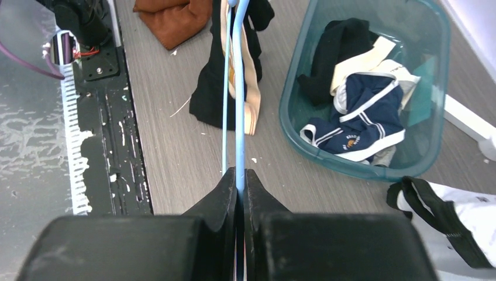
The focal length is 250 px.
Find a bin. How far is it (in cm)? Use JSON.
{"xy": [410, 21], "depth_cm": 48.4}
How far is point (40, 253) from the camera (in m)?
0.032
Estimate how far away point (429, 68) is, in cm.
44.2
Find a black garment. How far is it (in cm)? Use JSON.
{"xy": [347, 40], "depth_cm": 45.4}
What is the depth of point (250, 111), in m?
0.462
